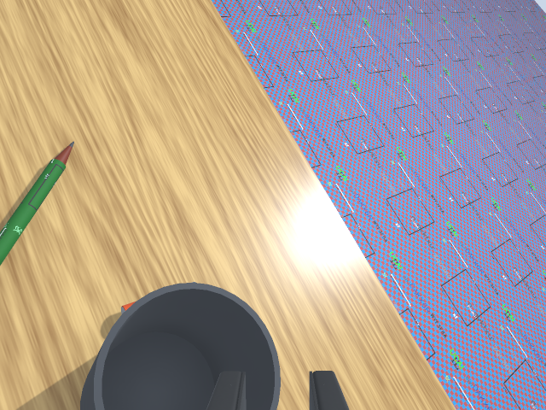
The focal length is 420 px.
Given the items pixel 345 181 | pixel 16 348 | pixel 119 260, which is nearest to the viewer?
pixel 16 348

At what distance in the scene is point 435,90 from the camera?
2265 millimetres

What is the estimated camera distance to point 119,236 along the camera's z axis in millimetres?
293

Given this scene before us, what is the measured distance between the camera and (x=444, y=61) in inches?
97.10

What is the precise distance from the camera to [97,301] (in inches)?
10.53

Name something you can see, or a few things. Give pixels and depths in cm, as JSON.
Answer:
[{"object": "pen", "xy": [31, 202], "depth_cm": 26.9}]

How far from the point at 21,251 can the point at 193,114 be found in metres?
0.176

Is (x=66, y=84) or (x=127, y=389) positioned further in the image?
(x=66, y=84)

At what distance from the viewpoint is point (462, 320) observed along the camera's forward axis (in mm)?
1562

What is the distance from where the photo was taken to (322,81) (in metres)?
1.880

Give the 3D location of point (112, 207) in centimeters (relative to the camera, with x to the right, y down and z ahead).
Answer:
(-11.4, 0.2, 30.0)

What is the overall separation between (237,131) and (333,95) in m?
1.573

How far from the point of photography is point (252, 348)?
8.51 inches

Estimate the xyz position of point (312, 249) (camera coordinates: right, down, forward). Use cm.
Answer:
(3.4, 3.8, 35.7)

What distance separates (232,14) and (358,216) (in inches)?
40.57

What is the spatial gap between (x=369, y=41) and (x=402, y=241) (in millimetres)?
1159

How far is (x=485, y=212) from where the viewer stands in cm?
194.0

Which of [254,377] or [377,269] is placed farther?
[377,269]
